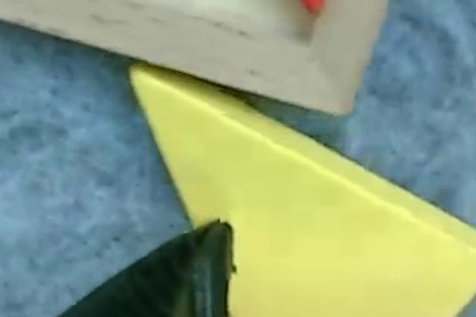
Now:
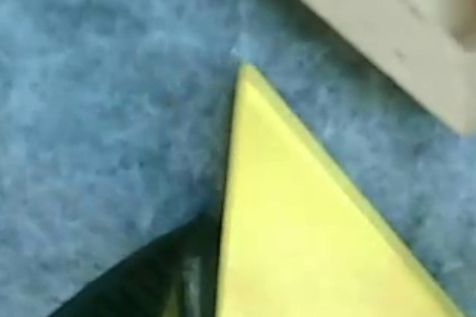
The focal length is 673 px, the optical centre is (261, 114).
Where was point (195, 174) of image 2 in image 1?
[161, 229]
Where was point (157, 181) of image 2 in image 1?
[135, 246]
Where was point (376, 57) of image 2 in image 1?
[236, 81]
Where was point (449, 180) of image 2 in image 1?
[372, 151]
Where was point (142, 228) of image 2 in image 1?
hidden
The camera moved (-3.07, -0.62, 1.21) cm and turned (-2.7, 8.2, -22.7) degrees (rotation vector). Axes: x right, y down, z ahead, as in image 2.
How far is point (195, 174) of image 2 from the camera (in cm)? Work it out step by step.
Match in image 1: (161, 229)
Lens distortion: small
With the camera's turn undone = (161, 229) rotated by (2.7, -8.2, 22.7) degrees = (31, 133)
Parallax in x = 31 − 195 = -164 px
Pixels from centre = 31 − 261 = -230 px
Depth = (focal length × move right − pixels from centre × move ahead) / parallax = (673 × (-3.07) − (-230) × 1.21) / (-164) = (-2066.11 − (-278.3)) / (-164) = -1787.81 / (-164) = 10.9 cm
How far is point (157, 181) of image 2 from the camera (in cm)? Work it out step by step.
Match in image 1: (135, 246)
Lens distortion: small
With the camera's turn undone = (135, 246) rotated by (2.7, -8.2, 22.7) degrees = (-2, 139)
Parallax in x = -2 − 157 = -159 px
Pixels from centre = -2 − 261 = -263 px
Depth = (focal length × move right − pixels from centre × move ahead) / parallax = (673 × (-3.07) − (-263) × 1.21) / (-159) = (-2066.11 − (-318.23)) / (-159) = -1747.88 / (-159) = 11.0 cm
